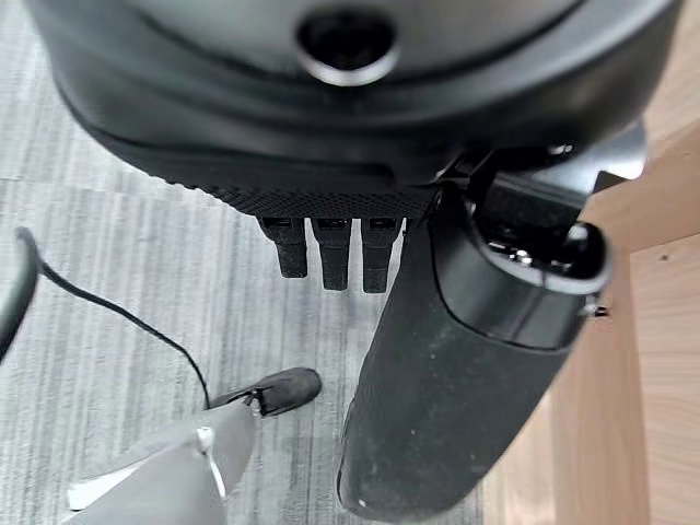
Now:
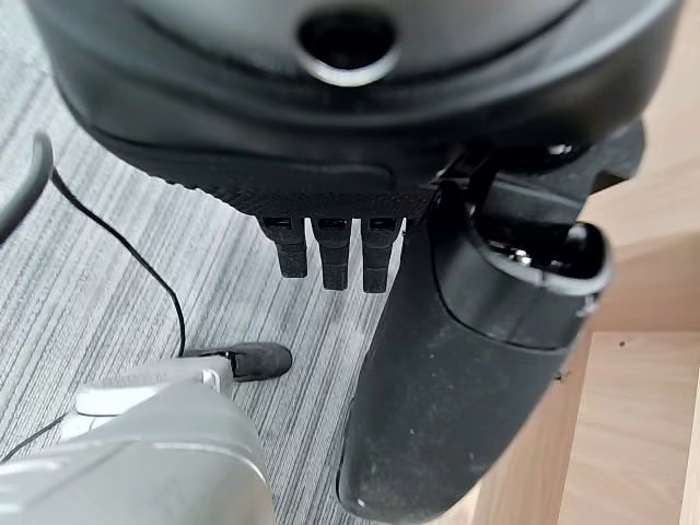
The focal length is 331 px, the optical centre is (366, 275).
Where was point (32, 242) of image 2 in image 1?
[42, 341]
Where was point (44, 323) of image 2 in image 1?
[77, 412]
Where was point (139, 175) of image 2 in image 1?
[120, 246]
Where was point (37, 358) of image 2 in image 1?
[82, 447]
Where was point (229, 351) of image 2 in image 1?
[255, 389]
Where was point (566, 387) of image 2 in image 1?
[615, 322]
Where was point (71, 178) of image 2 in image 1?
[59, 270]
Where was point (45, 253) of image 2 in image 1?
[58, 347]
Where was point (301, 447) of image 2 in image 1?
hidden
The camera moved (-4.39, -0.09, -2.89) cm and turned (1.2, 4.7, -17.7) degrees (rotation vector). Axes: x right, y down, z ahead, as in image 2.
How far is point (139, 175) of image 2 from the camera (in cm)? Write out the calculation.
Same point in image 1: (120, 246)
Lens distortion: small
Without the rotation = (120, 246) rotated by (-1.2, -4.7, 17.7) degrees = (98, 169)
Shift in x = 98 - 139 = -41 px
Pixels from centre = 98 - 366 = -268 px
Depth = (focal length * move right - pixels from centre * move ahead) / shift = (331 * (-4.39) - (-268) * (-2.89)) / (-41) = (-1453.09 - 774.52) / (-41) = -2227.61 / (-41) = 54.3 cm
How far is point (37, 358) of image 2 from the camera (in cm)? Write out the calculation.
Same point in image 1: (82, 447)
Lens distortion: small
Without the rotation = (82, 447) rotated by (-1.2, -4.7, 17.7) degrees = (-17, 363)
Shift in x = -17 - 37 = -54 px
Pixels from centre = -17 - 366 = -383 px
Depth = (focal length * move right - pixels from centre * move ahead) / shift = (331 * (-4.39) - (-383) * (-2.89)) / (-54) = (-1453.09 - 1106.87) / (-54) = -2559.96 / (-54) = 47.4 cm
